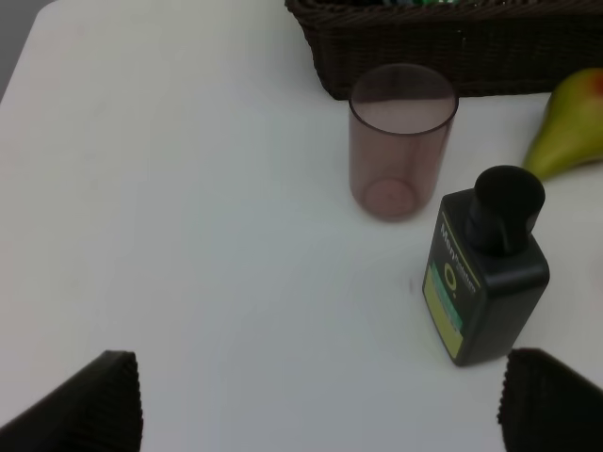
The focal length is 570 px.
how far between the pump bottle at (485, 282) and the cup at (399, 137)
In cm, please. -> 10.6
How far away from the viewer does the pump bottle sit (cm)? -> 26.9
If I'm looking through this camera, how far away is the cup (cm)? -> 33.4
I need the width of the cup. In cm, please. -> 6.2
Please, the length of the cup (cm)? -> 10.6
